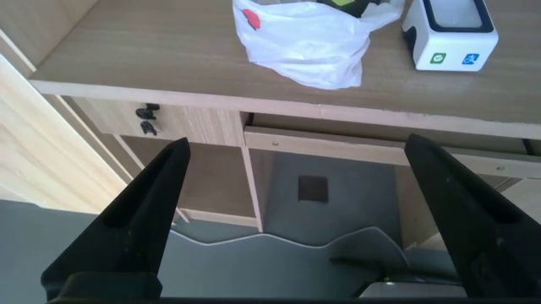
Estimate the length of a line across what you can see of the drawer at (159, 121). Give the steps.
True span ~ 29.4 cm
Opposite edges: (86, 115), (242, 129)
Span in pixels = sqrt((242 - 86)**2 + (129 - 115)**2) = 157 px
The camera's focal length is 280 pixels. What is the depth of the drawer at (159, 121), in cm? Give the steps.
Distance from the camera = focal length * true span / span in pixels = 280 * 29.4 / 157 = 52.4 cm
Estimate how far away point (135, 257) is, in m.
0.08
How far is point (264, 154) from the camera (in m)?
0.77
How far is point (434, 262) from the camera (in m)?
0.93
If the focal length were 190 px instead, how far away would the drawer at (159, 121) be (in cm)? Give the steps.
Distance from the camera = focal length * true span / span in pixels = 190 * 29.4 / 157 = 35.6 cm
